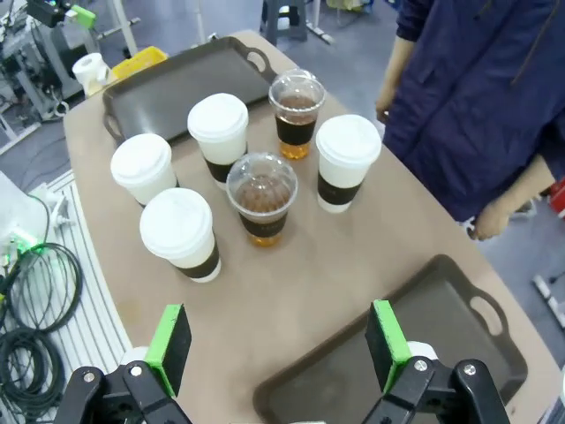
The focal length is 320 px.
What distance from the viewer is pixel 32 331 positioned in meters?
0.54

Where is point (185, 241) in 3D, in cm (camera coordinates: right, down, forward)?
(-10.9, 2.4, 34.8)

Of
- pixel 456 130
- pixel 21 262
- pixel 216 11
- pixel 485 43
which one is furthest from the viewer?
pixel 216 11

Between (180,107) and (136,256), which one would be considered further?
(180,107)

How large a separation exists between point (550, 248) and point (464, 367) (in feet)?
7.10

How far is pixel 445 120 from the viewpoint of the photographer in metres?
0.56

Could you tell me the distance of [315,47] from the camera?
223.1 cm

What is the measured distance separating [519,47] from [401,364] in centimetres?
53.8

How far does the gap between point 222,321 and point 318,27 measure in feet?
8.66

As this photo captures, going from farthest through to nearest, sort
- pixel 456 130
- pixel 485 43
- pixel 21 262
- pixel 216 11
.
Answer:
pixel 216 11, pixel 21 262, pixel 456 130, pixel 485 43

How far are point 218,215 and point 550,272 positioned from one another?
1976 millimetres

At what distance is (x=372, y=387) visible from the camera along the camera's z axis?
418mm

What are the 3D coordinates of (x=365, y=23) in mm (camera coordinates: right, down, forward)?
(744, -1796, 2475)

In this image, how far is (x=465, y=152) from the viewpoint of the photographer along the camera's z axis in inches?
21.52

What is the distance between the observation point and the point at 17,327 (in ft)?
1.78

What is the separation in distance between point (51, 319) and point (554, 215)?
2.61 meters

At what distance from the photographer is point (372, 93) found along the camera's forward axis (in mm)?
1996

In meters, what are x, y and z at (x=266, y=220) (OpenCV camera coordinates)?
(-0.022, 0.000, 0.400)

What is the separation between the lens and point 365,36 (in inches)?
92.60

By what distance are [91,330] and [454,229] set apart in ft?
2.53

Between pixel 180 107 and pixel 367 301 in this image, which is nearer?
pixel 367 301

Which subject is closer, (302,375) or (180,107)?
(302,375)

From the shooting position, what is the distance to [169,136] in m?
0.61
